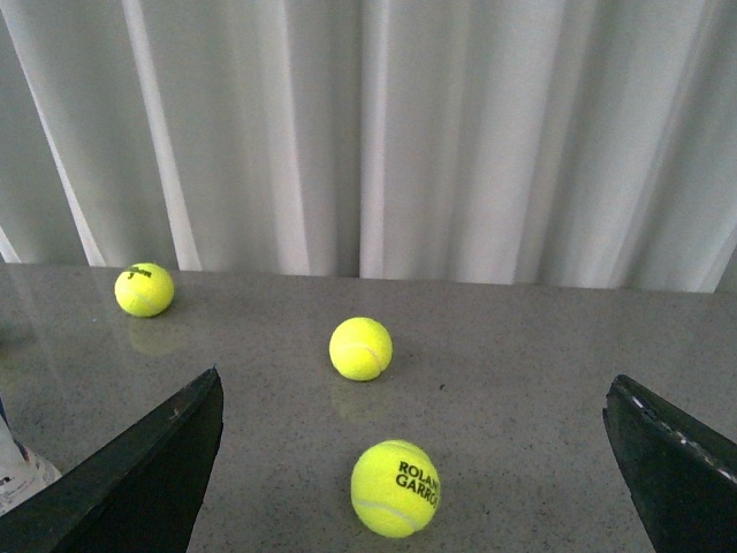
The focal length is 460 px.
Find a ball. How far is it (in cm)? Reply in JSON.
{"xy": [395, 483], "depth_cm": 32.5}
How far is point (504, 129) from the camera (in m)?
0.577
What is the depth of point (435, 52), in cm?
54.3
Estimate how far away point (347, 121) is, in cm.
60.3
